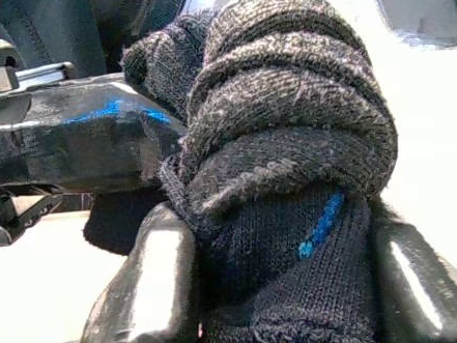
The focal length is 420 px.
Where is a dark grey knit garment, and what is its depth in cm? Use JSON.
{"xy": [290, 141], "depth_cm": 7.3}
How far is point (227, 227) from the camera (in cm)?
7.8
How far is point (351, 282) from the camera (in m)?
0.068
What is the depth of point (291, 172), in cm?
7.1
